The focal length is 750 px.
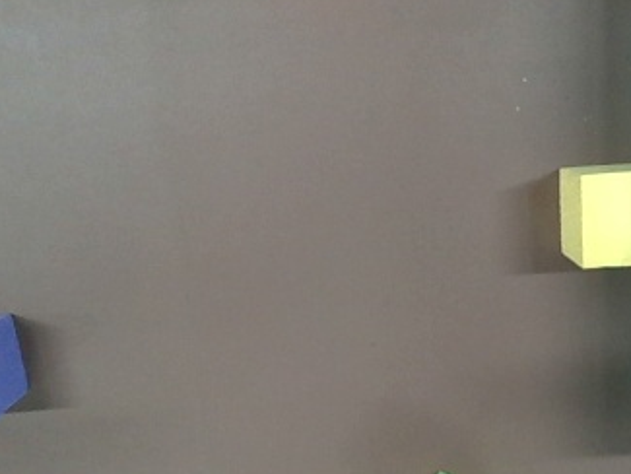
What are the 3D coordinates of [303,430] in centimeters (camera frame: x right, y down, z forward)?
(-0.9, 14.6, 55.9)

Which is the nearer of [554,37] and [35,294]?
[554,37]

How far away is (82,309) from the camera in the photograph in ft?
1.831

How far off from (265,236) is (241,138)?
69mm

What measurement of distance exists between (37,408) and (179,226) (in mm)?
181

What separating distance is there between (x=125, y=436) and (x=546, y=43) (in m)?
0.415

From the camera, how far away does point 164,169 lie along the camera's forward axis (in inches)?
21.13

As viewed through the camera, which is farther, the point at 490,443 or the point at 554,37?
the point at 490,443

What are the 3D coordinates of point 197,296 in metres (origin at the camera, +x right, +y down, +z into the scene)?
(-0.085, 0.043, 0.549)

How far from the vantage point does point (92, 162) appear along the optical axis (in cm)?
54.0

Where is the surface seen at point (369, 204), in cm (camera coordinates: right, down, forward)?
(3.9, -2.2, 52.8)

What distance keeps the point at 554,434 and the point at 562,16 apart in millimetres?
297

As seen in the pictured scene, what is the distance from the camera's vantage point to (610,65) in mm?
500

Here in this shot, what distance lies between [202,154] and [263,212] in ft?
0.188

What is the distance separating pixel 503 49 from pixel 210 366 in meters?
0.305

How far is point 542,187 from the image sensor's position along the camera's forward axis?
0.516 meters

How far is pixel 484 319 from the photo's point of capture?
1.751 feet

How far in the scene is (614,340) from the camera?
20.79 inches

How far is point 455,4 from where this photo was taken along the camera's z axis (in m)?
0.503

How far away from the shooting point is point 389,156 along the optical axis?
522 millimetres
